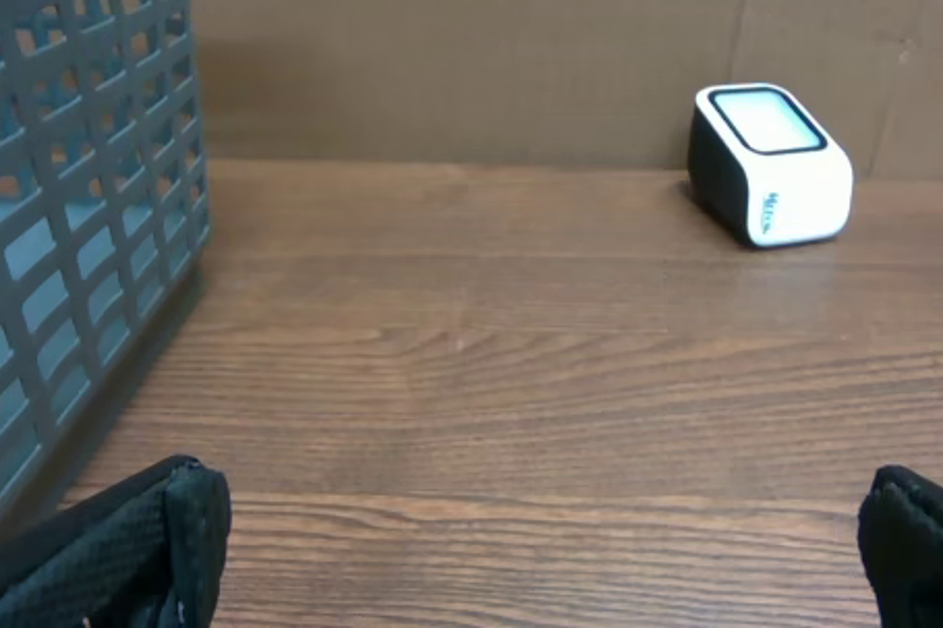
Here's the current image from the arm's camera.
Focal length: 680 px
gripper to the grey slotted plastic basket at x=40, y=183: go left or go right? left
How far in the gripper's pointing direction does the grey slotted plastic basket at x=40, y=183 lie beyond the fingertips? 6.0 in
